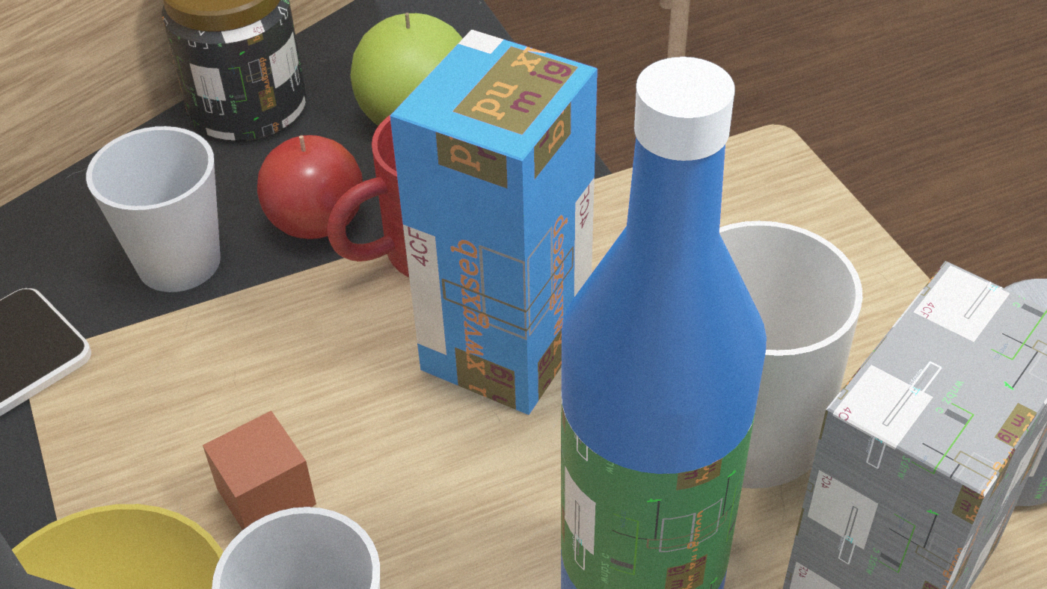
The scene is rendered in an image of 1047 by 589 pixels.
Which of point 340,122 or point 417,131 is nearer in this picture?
point 417,131

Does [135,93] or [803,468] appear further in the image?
[135,93]

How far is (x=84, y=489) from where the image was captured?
669mm

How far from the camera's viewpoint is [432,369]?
2.336ft

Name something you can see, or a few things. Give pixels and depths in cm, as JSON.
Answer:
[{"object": "cup", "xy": [171, 228], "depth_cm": 72.1}, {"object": "bottle", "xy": [661, 360], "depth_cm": 45.3}]

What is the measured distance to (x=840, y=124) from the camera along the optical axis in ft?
7.298

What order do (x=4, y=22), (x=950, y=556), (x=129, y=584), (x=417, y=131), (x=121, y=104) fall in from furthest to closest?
(x=121, y=104), (x=4, y=22), (x=129, y=584), (x=417, y=131), (x=950, y=556)

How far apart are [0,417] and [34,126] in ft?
0.656

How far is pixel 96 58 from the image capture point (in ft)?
2.683

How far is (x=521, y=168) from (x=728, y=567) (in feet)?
0.724

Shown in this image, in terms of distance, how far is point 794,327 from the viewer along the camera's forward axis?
2.248 ft

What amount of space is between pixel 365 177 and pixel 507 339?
218 mm

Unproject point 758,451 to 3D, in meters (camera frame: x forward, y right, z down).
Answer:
(0.639, 0.115, 0.077)

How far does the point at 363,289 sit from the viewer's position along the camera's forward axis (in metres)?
0.762

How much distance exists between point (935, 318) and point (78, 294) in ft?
1.606

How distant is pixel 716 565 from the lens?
0.557 metres

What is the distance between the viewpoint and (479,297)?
2.121ft

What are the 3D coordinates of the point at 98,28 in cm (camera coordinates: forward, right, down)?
(80.7, -26.2, -16.4)
